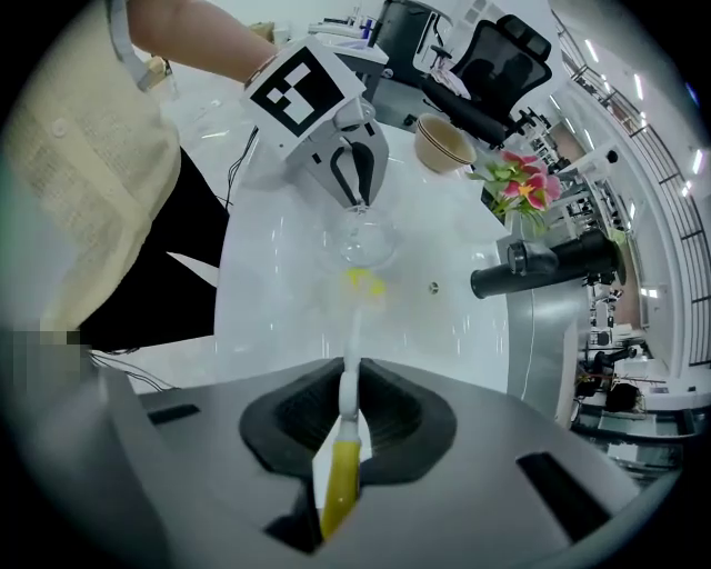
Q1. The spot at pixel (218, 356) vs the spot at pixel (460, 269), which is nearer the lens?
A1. That would be the spot at pixel (218, 356).

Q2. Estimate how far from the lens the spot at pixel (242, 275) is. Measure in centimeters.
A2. The spot at pixel (242, 275) sits about 15.5 centimetres away.

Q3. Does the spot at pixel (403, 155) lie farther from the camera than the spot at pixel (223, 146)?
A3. no

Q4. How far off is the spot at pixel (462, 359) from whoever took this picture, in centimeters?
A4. The depth is 19.4 centimetres.

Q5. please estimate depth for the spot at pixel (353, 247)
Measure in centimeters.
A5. The spot at pixel (353, 247) sits about 19.4 centimetres away.

